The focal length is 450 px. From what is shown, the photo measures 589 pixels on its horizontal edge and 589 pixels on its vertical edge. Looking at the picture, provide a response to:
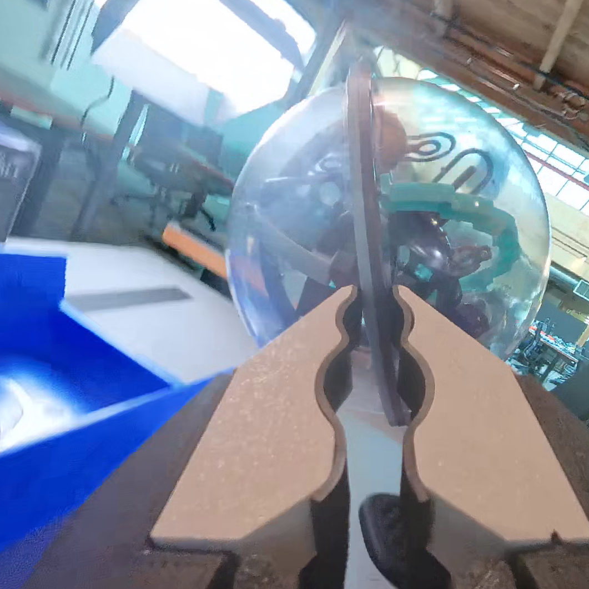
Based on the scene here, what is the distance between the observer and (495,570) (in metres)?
0.053

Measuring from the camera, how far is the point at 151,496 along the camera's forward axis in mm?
73

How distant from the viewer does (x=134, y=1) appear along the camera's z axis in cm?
58.4

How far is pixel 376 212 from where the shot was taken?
0.135 m

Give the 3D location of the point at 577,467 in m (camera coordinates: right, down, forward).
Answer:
(0.047, 0.029, 0.065)

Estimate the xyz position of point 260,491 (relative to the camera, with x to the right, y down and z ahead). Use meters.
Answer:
(-0.005, 0.032, 0.071)

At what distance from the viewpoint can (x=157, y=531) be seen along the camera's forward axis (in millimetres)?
67

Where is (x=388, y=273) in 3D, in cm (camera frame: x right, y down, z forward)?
(3.0, -0.6, 13.5)

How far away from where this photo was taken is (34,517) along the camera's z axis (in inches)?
11.67

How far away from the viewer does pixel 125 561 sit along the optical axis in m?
0.064

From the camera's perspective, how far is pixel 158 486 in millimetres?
75

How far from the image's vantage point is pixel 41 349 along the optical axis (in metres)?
0.499
